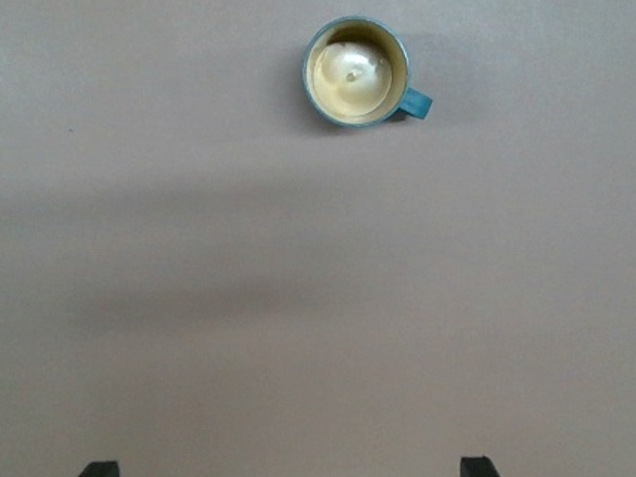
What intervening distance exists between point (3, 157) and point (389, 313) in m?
0.42

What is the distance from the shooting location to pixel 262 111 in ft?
1.81

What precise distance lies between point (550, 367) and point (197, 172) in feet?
1.38

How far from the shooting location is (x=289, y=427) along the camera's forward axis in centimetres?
63.9

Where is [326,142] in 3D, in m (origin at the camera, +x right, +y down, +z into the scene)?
(0.009, -0.092, 0.558)

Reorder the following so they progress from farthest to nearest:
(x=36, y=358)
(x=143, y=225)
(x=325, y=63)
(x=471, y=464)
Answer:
(x=36, y=358)
(x=143, y=225)
(x=325, y=63)
(x=471, y=464)

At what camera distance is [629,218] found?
56.2 cm

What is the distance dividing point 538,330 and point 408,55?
1.015 ft

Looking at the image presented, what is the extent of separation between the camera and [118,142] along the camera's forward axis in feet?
1.86

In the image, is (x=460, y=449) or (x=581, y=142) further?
(x=460, y=449)

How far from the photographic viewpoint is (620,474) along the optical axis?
63.6 centimetres

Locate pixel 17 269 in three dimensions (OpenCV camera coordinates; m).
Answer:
(-0.314, 0.032, 0.605)

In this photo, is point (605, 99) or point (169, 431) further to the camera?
point (169, 431)

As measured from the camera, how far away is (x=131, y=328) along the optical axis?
2.023 feet

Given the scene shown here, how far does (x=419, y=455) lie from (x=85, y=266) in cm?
41.8

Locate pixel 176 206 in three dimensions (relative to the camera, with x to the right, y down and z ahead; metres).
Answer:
(-0.141, -0.032, 0.581)

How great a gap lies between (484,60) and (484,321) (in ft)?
0.85

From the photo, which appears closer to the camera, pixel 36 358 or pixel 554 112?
pixel 554 112

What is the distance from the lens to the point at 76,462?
0.66 m

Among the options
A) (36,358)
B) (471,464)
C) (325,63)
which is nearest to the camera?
(471,464)

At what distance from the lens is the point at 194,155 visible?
1.860 feet

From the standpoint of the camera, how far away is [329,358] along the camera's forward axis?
0.61 metres

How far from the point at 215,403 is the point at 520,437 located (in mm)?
342
